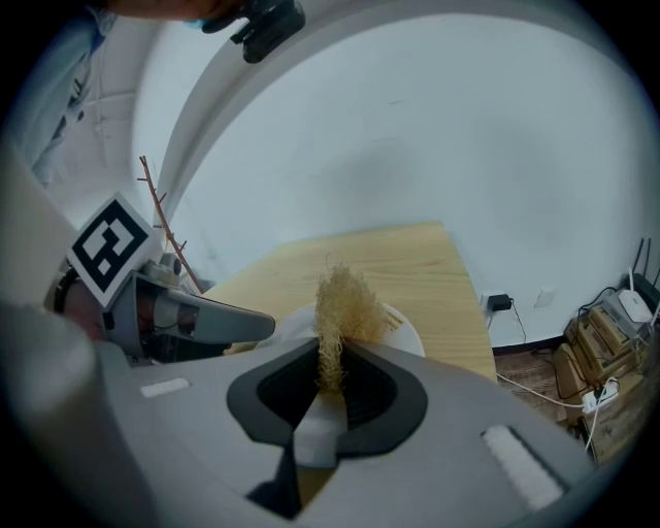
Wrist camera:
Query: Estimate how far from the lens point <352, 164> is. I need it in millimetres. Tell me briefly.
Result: 389 mm.
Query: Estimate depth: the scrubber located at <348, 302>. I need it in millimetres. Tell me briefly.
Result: 112 mm.
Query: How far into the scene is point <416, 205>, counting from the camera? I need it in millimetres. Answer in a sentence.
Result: The camera is 368 mm from point <416, 205>.
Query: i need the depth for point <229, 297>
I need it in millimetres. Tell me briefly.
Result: Somewhere near 312 mm.
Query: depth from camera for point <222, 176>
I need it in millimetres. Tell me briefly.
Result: About 625 mm from the camera.
